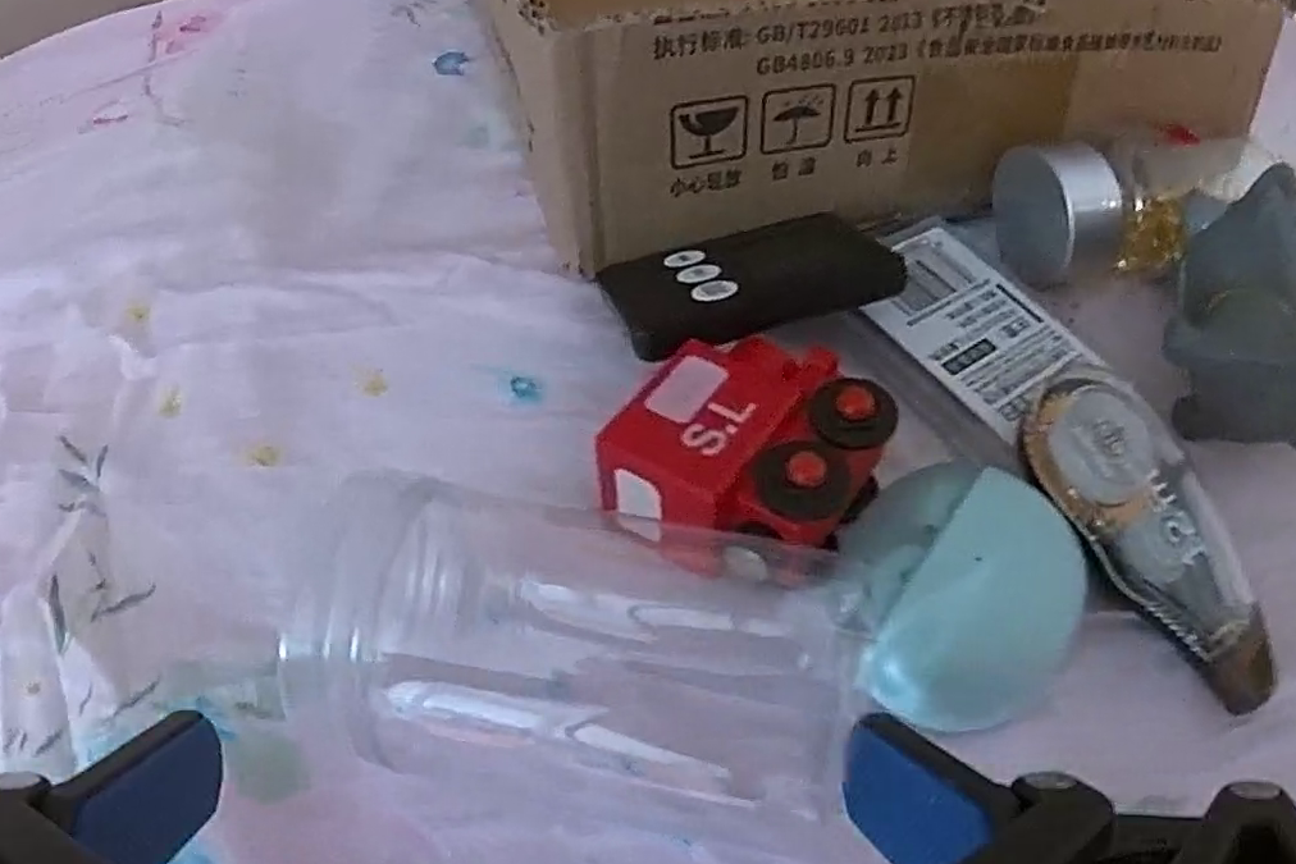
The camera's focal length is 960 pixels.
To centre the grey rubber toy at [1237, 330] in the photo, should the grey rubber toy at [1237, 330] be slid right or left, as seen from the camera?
Left.
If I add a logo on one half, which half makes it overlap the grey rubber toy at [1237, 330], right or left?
Right.
